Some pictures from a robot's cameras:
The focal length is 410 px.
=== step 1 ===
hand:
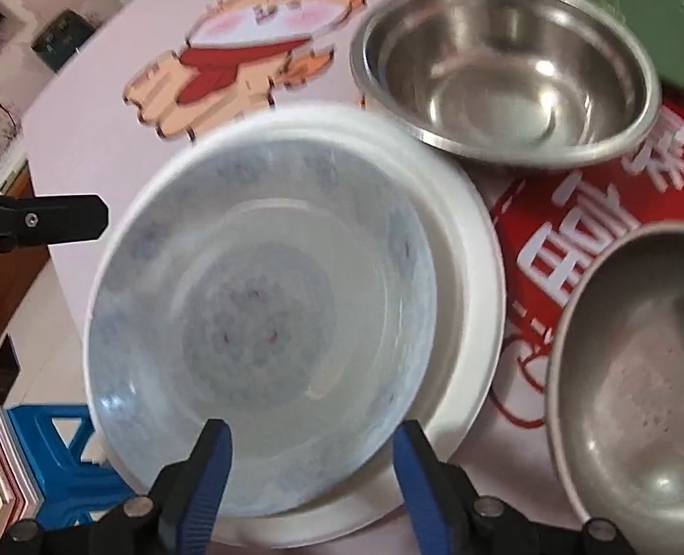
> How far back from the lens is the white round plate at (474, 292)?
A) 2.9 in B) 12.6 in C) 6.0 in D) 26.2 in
C)
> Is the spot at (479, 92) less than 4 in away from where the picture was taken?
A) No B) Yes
A)
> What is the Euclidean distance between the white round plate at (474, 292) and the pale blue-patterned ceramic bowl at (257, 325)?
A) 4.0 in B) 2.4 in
A)
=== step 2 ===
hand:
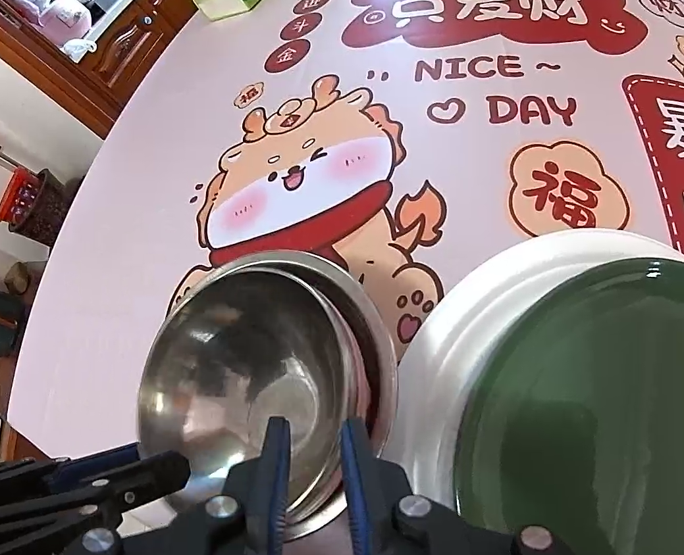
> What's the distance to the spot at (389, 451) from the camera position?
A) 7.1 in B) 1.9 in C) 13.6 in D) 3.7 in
A)
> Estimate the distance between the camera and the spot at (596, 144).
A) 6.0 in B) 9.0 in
B)
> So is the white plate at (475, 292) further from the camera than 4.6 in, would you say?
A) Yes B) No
A)
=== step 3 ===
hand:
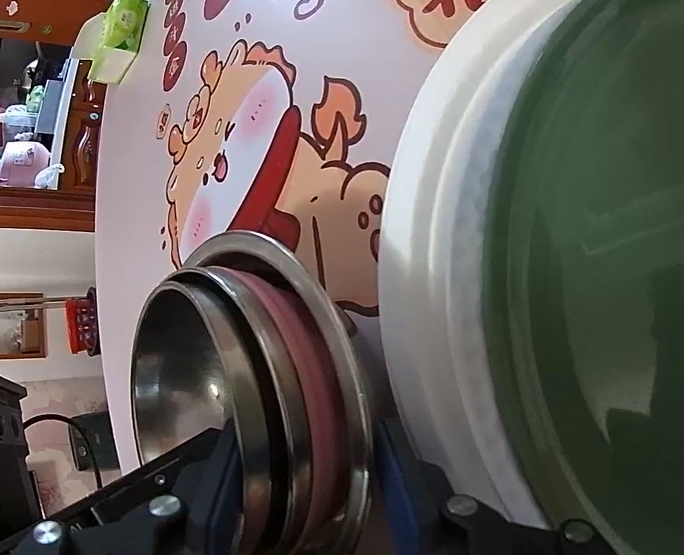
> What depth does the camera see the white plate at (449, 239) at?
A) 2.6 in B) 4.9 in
B)
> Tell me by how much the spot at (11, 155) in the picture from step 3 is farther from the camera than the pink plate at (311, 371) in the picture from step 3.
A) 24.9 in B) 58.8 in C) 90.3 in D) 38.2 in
D)
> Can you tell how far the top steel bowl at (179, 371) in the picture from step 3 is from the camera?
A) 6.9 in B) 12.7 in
A)
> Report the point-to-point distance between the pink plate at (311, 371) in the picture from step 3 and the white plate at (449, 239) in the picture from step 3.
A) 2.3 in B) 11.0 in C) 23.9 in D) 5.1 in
A)
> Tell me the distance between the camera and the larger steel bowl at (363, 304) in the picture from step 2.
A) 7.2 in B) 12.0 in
A)
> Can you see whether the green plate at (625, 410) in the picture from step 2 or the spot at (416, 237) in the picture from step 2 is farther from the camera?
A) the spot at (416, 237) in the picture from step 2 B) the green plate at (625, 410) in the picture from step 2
A)
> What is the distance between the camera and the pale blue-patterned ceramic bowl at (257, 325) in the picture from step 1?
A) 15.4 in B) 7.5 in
B)
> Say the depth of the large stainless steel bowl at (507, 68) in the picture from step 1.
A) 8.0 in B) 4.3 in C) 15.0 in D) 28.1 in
A)
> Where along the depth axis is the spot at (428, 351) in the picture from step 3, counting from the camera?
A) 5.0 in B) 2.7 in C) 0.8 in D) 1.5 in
A)
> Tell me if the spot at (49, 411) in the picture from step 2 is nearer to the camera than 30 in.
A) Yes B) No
A)
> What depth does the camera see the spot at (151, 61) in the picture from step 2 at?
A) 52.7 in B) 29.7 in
A)
